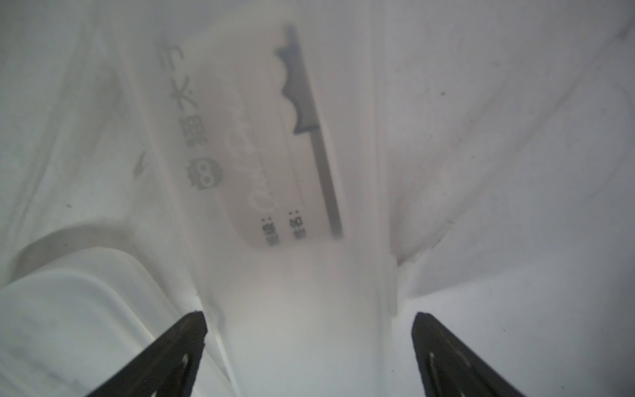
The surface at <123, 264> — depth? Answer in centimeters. 10.0 cm
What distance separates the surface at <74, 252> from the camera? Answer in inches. 3.9 in
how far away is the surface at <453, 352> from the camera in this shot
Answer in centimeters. 7.4 cm
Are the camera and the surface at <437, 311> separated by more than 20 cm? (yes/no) No
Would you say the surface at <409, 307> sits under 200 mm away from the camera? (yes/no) Yes
